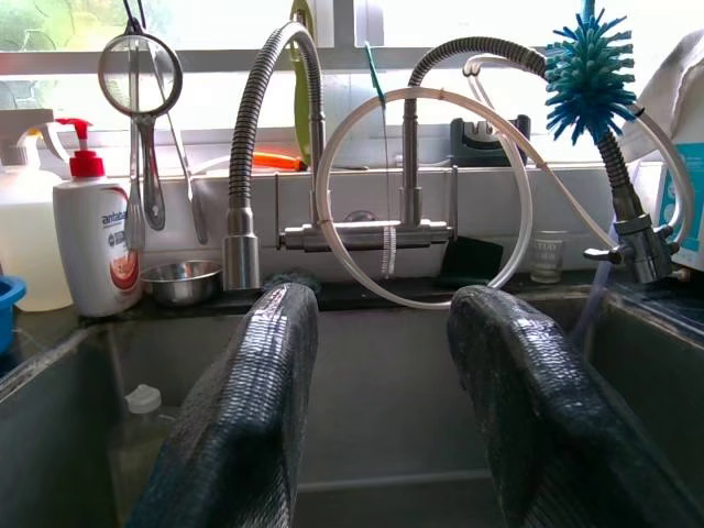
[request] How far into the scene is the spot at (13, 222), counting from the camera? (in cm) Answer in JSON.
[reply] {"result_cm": 45}
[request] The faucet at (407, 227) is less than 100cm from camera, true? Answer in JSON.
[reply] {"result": true}
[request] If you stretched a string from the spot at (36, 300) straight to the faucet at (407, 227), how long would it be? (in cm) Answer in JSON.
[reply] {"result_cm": 40}
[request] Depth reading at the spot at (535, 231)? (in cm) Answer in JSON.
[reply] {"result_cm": 52}
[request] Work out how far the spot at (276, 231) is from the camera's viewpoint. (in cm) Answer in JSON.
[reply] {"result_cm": 47}
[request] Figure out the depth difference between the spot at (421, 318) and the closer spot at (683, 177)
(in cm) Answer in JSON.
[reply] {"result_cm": 10}
